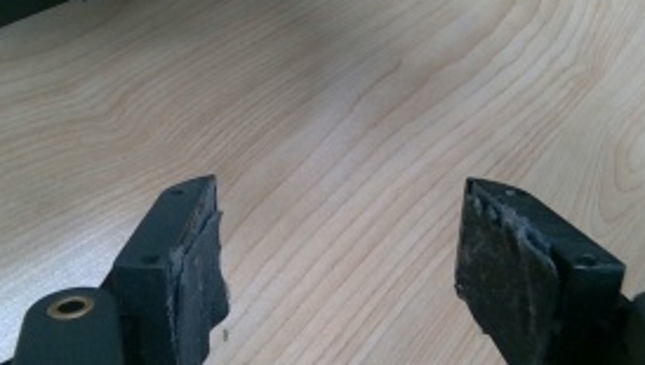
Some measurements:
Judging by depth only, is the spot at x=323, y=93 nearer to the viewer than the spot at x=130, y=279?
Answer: nope
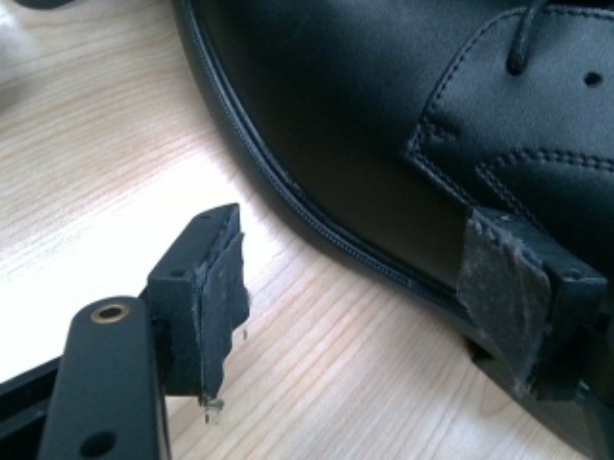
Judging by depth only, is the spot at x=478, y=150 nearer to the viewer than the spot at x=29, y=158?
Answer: yep
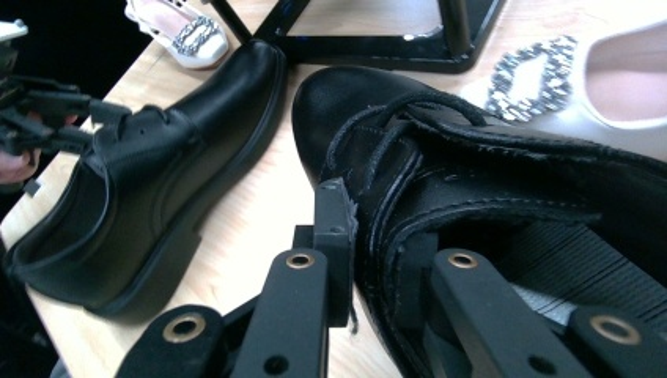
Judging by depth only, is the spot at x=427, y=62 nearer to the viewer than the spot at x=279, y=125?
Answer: yep
